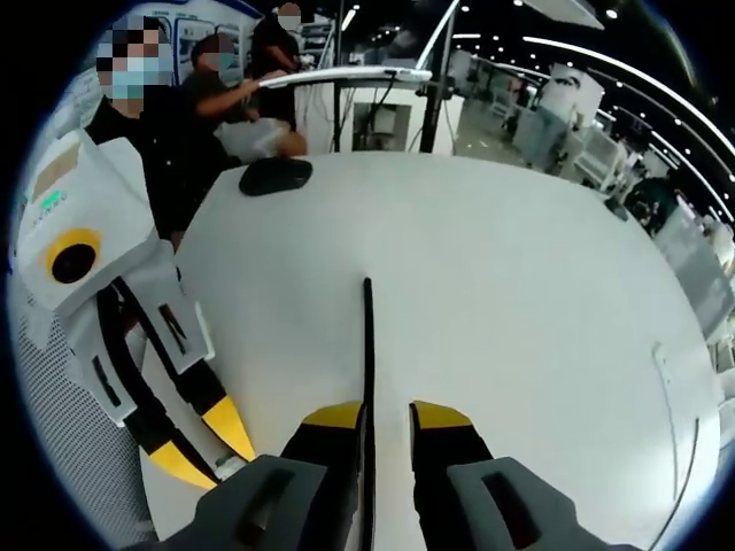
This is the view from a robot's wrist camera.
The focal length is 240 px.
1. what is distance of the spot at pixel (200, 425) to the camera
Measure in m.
Depth: 0.112 m.
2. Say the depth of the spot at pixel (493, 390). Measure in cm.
I'd estimate 14.7 cm.
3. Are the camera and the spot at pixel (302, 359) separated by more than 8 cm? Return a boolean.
True
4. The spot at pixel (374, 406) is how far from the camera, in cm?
Approximately 13.8 cm.
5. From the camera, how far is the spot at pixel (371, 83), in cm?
Maybe 29.9 cm.
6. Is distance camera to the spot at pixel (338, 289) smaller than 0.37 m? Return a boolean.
True
